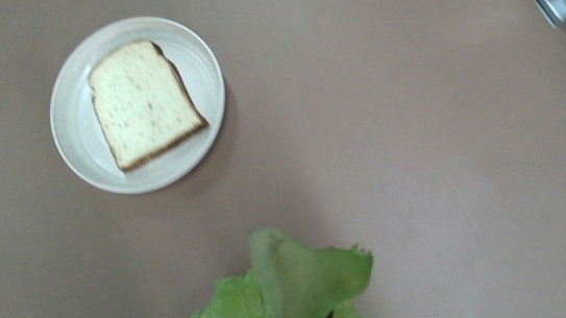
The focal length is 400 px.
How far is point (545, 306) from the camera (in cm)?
39.4
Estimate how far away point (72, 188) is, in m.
0.451
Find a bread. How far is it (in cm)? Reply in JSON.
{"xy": [147, 113], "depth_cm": 44.0}
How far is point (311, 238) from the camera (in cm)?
42.2
